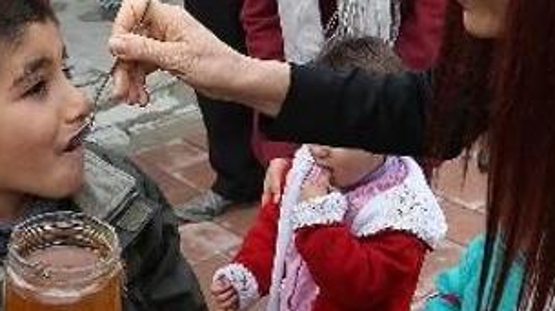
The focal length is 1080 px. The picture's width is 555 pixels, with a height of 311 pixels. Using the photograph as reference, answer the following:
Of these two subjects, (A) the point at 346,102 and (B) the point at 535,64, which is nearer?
(B) the point at 535,64

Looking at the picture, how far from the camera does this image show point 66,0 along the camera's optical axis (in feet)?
20.0

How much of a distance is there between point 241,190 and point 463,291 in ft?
6.95

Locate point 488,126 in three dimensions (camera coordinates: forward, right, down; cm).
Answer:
(183, 36, -5)

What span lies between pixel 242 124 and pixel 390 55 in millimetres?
1627

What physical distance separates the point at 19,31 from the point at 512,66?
32.4 inches

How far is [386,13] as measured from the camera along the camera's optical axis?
127 inches

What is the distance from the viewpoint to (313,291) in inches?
97.3

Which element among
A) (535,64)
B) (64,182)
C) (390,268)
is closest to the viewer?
(535,64)

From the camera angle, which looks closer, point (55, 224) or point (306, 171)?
point (55, 224)

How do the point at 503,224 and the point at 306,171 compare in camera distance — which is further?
the point at 306,171

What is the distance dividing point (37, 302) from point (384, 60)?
127 cm

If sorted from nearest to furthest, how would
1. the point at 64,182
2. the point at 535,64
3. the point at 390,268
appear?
the point at 535,64, the point at 64,182, the point at 390,268

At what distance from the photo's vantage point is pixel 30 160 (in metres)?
1.79

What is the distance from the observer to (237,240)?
394cm

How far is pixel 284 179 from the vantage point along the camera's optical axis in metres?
2.60

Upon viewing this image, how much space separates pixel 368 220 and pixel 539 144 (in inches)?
32.0

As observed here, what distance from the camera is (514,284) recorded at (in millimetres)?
1931

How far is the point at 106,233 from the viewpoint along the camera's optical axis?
147 centimetres

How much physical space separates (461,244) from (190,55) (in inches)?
88.0

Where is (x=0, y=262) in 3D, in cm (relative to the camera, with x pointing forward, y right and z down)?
(178, -45, 18)

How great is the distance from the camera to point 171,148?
15.3ft

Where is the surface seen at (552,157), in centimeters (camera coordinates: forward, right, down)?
(150, 38, 0)
